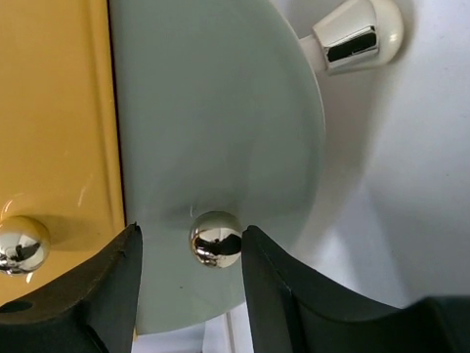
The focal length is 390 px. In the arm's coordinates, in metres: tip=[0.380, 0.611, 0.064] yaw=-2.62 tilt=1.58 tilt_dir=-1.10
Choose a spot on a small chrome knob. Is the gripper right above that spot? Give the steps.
Small chrome knob: at (19, 245)
Where the gripper would land: (191, 232)
Offset right in the picture ~ -0.002 m
Offset up in the picture ~ -0.008 m
Picture right, in the arm's axes = (cos(yaw), sin(yaw)) = (cos(-2.62), sin(-2.62)) = (-0.867, -0.498)
Picture up, in the arm's axes = (-sin(yaw), cos(yaw)) = (0.498, -0.867)
Move = offset right * picture right + offset up * picture up = -0.002 * (-0.867, -0.498) + (-0.008) * (0.498, -0.867) = (-0.002, 0.008) m
New position = tip + move = (0.380, 0.611) + (-0.002, 0.008) = (0.378, 0.619) m
Distance to move = sqrt((-0.002)**2 + 0.008**2) = 0.008 m
Lined up (within 0.02 m)? 0.008 < 0.02, so yes
